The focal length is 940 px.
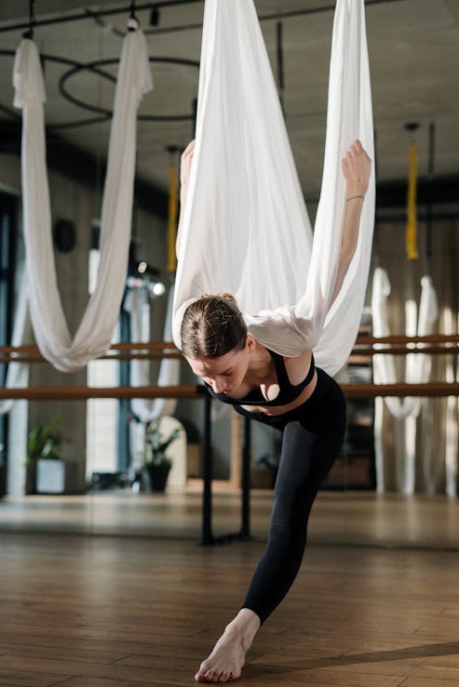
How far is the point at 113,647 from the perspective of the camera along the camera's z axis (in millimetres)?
2104

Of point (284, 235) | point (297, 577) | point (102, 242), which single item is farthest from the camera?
point (102, 242)

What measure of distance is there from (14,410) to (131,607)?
2830 millimetres

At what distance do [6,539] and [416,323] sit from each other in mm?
2233

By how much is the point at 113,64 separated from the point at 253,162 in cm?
274

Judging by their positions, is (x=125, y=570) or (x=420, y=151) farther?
(x=420, y=151)

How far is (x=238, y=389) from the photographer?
1997 millimetres

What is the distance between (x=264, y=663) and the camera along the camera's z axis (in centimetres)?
197

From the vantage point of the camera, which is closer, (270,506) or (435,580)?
(435,580)

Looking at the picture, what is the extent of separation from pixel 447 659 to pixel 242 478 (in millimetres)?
2468

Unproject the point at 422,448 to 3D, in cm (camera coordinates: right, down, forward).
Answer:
(87, 48, 425)

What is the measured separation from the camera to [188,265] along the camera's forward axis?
2.24 m

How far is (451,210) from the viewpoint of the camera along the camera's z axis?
14.3ft

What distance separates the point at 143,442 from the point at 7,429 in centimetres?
93

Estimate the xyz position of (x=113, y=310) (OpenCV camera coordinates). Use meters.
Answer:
(-0.48, -0.14, 3.83)

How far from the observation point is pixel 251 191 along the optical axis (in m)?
2.61

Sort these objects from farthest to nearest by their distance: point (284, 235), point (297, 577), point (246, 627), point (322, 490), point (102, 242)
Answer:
point (322, 490)
point (102, 242)
point (297, 577)
point (284, 235)
point (246, 627)

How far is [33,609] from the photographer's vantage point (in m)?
2.57

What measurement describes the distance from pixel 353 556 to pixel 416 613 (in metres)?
1.38

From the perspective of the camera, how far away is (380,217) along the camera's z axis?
14.6 feet

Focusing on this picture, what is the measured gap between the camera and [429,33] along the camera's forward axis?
4511 mm

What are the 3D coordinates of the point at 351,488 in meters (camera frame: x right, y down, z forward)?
(0.57, 0.68, 4.41)

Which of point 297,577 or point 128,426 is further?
point 128,426
